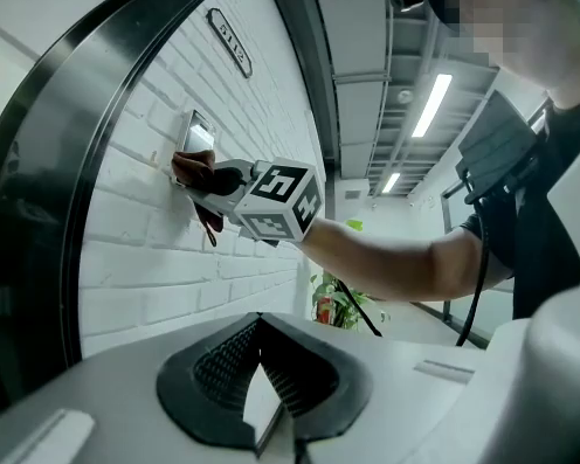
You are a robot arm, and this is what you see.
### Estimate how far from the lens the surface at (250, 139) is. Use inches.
~21.7 in

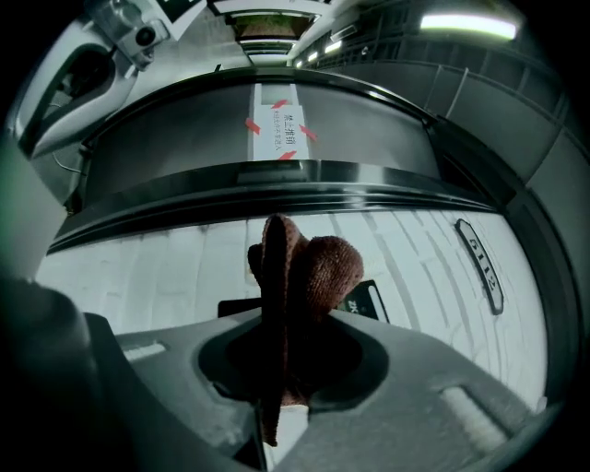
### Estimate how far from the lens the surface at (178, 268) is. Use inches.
~5.0 in

